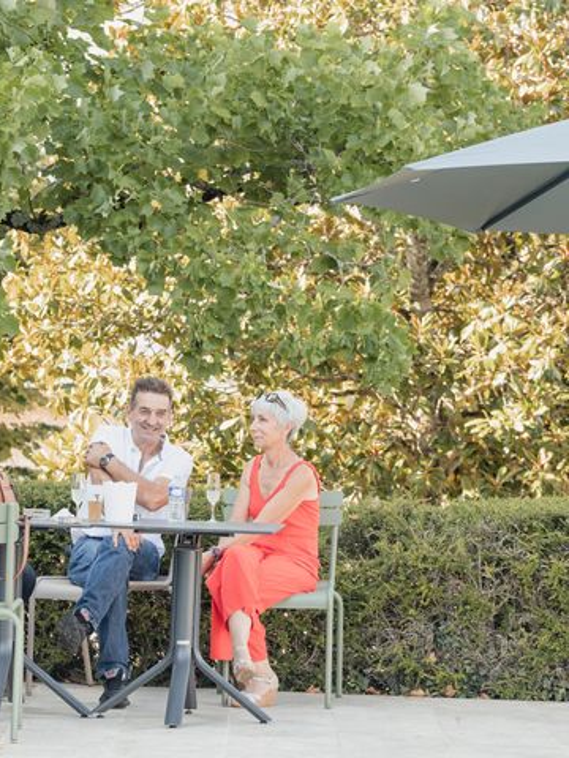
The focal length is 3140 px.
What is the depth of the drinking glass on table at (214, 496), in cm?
1378.0
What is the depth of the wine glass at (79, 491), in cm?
1380.5
